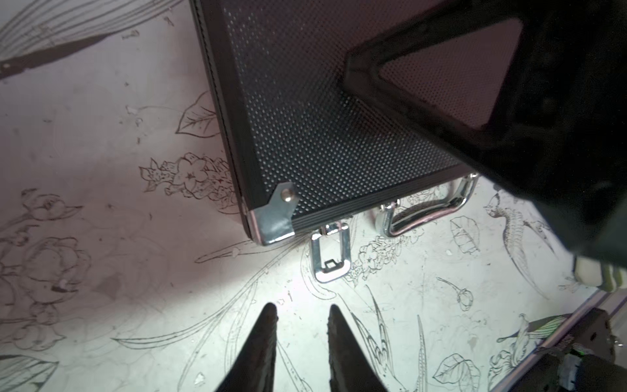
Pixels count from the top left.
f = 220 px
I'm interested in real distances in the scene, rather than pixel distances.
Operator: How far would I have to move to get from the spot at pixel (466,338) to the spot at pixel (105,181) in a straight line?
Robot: 12.6 in.
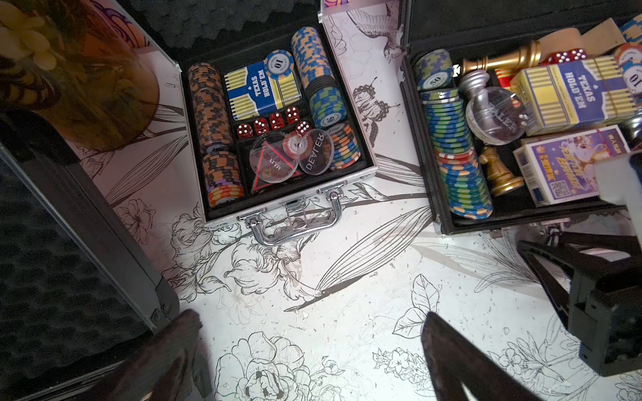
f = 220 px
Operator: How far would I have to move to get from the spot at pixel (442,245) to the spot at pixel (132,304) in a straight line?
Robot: 11.9 in.
